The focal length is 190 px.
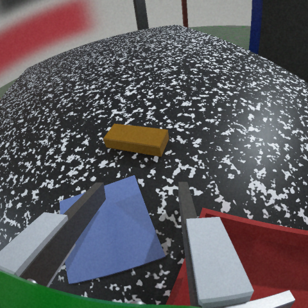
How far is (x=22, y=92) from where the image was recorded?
1.541 feet

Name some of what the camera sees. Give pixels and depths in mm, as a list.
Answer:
- tile [113,235]: 149 mm
- block [136,139]: 207 mm
- tray [289,264]: 103 mm

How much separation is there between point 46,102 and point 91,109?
155 millimetres

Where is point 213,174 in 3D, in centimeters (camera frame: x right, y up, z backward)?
(5.9, -2.1, -17.9)

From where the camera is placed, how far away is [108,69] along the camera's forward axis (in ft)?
1.404

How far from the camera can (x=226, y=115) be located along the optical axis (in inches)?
9.43

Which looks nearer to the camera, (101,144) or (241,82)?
(101,144)

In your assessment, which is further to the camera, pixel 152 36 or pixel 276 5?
pixel 276 5

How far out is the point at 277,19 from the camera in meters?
1.062

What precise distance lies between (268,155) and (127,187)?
0.517ft

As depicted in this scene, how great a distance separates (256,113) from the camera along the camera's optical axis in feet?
0.774

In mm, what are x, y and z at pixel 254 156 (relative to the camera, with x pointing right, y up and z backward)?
(110, -3, -186)

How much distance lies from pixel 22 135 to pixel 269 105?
430 millimetres

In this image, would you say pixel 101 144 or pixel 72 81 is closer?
pixel 101 144

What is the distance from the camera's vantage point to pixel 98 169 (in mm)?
208

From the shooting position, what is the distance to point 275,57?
130.1cm

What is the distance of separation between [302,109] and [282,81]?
0.346 feet

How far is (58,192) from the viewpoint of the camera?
0.193 meters
